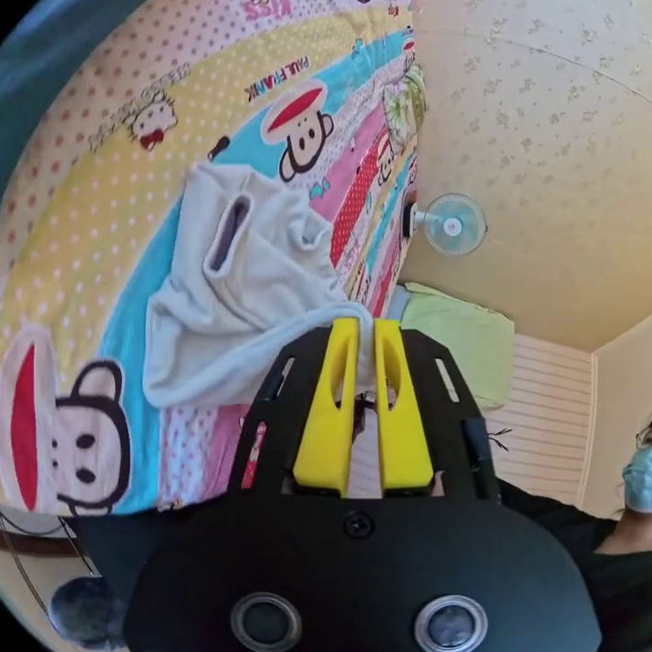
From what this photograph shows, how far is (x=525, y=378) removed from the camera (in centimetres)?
193.4

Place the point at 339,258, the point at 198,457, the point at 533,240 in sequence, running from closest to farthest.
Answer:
the point at 198,457 < the point at 339,258 < the point at 533,240

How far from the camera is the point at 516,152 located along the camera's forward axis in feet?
2.83

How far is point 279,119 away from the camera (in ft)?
1.01

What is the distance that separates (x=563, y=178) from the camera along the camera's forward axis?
0.81 meters

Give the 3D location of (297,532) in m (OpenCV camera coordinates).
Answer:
(-0.008, 0.045, 0.047)

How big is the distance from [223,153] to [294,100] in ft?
0.56

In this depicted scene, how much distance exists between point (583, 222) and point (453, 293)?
1.27 m

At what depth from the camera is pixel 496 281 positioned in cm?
172.2

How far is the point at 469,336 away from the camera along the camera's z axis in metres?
1.99

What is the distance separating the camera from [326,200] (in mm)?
508

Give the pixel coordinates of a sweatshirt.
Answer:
[239, 280]

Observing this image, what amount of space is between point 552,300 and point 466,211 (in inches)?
50.28

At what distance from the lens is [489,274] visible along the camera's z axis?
169.7cm

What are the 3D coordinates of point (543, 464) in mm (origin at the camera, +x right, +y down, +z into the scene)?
(1928, 1306, 1596)

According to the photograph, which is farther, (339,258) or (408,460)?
(339,258)

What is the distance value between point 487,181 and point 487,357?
1.45m

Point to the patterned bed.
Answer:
[111,152]

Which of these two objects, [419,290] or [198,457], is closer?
[198,457]
